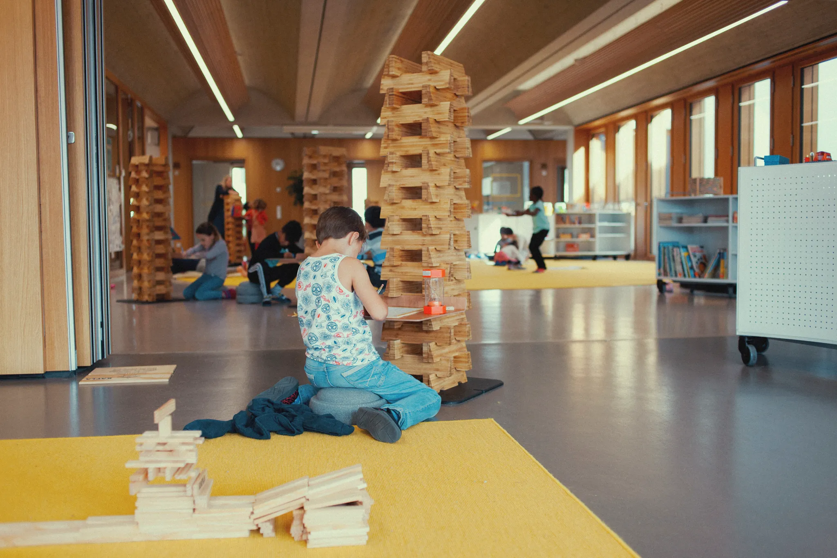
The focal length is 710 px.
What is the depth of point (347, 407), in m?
3.41
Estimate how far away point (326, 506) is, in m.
2.14
